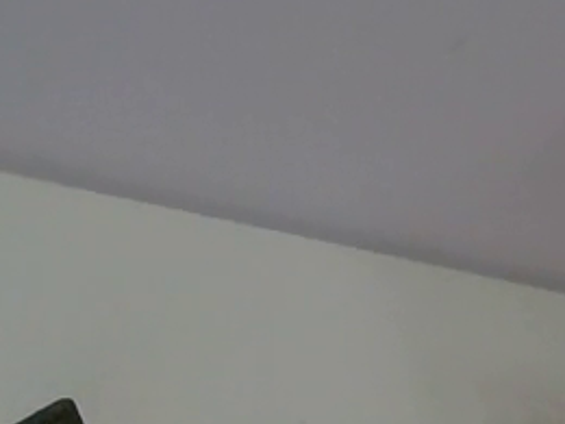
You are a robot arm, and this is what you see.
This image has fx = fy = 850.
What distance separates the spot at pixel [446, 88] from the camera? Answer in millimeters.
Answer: 628 millimetres
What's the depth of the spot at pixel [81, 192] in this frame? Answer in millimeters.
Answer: 663 millimetres
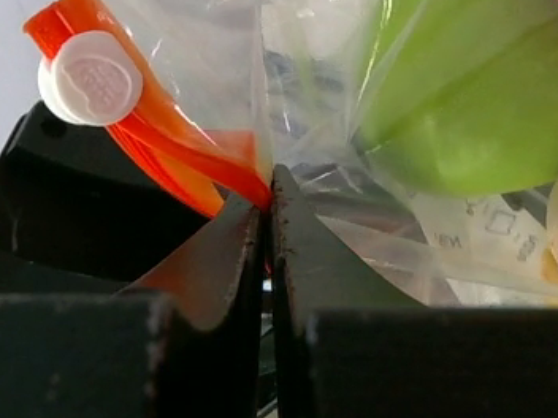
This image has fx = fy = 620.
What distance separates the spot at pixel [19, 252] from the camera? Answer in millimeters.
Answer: 188 millimetres
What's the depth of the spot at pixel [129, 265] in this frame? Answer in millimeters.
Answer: 197 millimetres
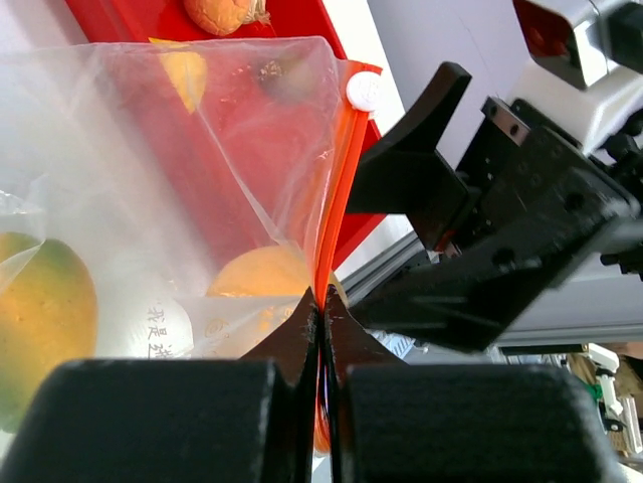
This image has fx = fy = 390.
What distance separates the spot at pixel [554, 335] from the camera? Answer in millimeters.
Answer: 824 millimetres
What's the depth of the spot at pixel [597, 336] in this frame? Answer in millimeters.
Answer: 782 millimetres
